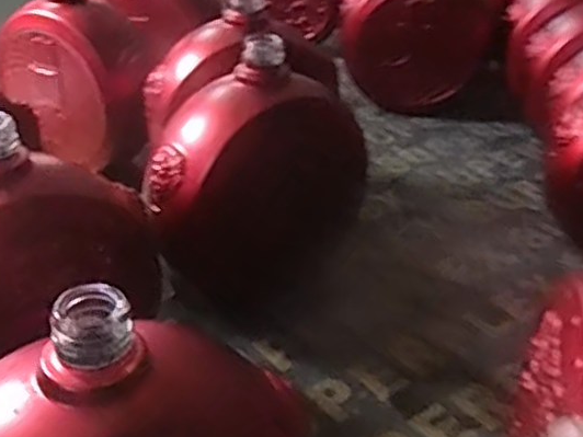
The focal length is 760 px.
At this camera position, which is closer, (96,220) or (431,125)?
(96,220)

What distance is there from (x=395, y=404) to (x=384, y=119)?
0.369 m

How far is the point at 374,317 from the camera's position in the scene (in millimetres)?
478

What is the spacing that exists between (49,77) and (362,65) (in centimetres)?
29.3

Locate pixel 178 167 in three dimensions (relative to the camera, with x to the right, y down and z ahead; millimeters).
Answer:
(-61, -28, 407)

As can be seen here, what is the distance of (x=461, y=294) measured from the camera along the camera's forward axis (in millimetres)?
500

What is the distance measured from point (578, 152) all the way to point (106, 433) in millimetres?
368

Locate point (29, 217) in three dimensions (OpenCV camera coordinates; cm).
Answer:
(-11.1, 0.0, 31.9)

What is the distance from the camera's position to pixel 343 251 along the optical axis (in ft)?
1.761

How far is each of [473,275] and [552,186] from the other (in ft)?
0.252

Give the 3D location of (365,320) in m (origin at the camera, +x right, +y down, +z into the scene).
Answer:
(0.045, 0.062, 0.475)

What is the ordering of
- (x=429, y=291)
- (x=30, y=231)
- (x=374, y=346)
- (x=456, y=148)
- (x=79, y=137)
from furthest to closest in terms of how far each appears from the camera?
(x=456, y=148) → (x=79, y=137) → (x=429, y=291) → (x=374, y=346) → (x=30, y=231)

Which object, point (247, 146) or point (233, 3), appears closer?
point (247, 146)

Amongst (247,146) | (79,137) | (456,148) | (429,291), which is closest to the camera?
(247,146)

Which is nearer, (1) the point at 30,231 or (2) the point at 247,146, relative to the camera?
(1) the point at 30,231

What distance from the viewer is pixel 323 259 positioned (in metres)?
0.527

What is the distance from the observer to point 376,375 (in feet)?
1.422

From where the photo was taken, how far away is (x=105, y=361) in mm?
213

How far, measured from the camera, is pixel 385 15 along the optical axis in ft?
2.248

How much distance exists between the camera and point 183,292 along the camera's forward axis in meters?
0.476

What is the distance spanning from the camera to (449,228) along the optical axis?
56.9cm

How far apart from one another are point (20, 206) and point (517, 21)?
51.0 cm

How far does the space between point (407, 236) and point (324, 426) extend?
7.83 inches
